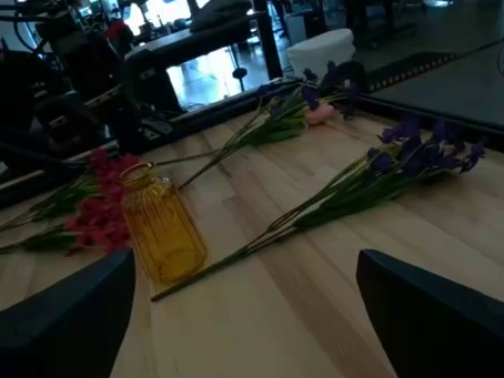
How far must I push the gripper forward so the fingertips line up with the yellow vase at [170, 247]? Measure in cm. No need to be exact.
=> 20 cm
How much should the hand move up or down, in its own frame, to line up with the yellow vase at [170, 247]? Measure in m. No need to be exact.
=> Down by 0.10 m
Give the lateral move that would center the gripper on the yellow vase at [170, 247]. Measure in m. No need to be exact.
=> Left by 0.05 m
